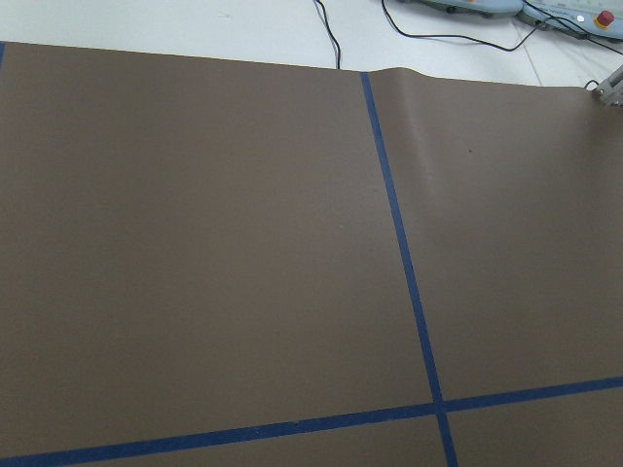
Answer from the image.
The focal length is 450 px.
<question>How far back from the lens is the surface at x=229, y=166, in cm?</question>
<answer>46.6</answer>
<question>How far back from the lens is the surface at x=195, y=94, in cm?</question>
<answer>49.4</answer>
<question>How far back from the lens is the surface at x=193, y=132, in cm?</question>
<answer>47.3</answer>
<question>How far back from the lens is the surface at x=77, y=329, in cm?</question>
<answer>36.7</answer>
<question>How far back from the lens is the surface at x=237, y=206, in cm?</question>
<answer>44.8</answer>
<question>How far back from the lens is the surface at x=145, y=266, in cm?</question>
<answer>40.2</answer>
